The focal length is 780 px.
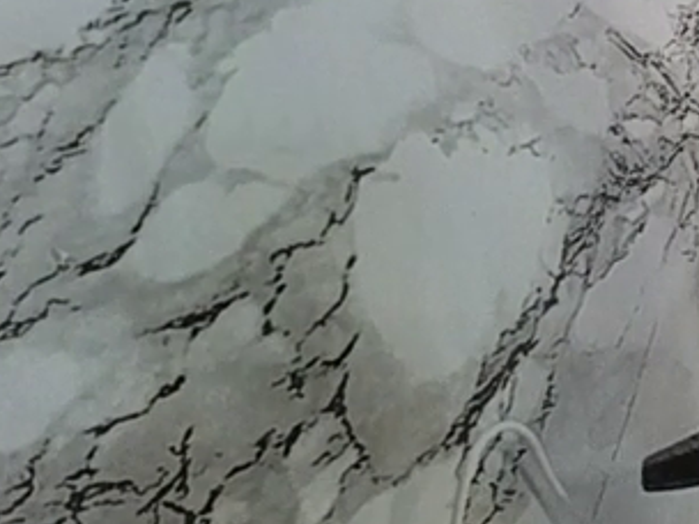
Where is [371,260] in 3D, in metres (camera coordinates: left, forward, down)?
(-0.004, 0.133, 0.000)

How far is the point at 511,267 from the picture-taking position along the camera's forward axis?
0.514ft

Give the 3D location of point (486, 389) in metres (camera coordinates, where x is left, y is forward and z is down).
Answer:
(-0.026, 0.147, 0.025)

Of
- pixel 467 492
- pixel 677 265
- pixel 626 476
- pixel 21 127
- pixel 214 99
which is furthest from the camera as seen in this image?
pixel 677 265

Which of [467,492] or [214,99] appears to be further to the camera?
[467,492]

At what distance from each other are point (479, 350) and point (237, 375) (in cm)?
5.3

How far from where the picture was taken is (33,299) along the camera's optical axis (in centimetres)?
9.6

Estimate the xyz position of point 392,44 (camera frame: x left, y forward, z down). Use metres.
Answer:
(-0.008, 0.144, -0.041)

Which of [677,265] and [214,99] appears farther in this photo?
[677,265]

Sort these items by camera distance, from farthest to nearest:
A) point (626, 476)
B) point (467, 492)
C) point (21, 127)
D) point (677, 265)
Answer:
point (677, 265) > point (626, 476) > point (467, 492) > point (21, 127)

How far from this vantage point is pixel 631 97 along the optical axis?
0.20 metres

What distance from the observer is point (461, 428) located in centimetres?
14.1

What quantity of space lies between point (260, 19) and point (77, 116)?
39 mm

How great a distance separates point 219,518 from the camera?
0.11 metres

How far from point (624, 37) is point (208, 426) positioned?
0.537ft

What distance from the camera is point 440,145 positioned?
0.15m

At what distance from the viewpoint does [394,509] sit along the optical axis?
5.07 inches

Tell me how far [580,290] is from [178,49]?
105mm

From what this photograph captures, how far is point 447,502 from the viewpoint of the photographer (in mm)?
137

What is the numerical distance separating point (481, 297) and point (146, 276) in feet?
0.23

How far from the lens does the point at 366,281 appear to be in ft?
0.43

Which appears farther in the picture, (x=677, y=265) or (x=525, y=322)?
(x=677, y=265)

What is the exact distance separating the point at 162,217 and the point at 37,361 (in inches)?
1.10
